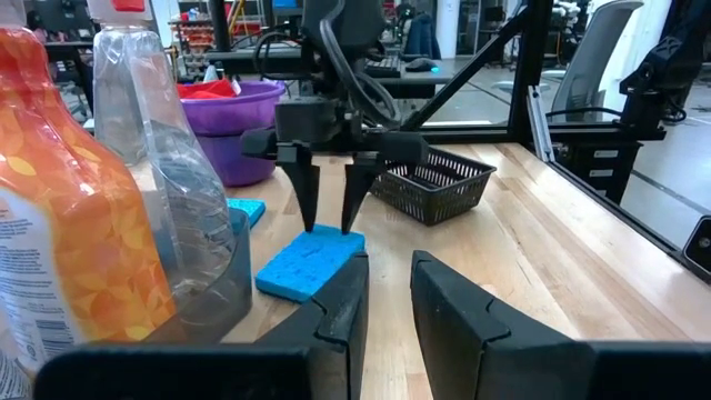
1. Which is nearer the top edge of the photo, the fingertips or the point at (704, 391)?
the fingertips
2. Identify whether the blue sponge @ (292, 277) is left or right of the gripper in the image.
left
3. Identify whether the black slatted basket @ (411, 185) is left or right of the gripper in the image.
right
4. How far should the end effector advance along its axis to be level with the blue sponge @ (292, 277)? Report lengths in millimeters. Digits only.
175
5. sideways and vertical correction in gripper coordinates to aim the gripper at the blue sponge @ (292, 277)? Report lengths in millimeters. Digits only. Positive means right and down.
-68, 111
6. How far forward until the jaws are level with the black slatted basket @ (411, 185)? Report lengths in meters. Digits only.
0.301
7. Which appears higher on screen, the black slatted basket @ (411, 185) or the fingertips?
the black slatted basket @ (411, 185)
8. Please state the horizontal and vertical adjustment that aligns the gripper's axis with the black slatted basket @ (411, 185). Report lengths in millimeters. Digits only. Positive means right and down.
50, 66
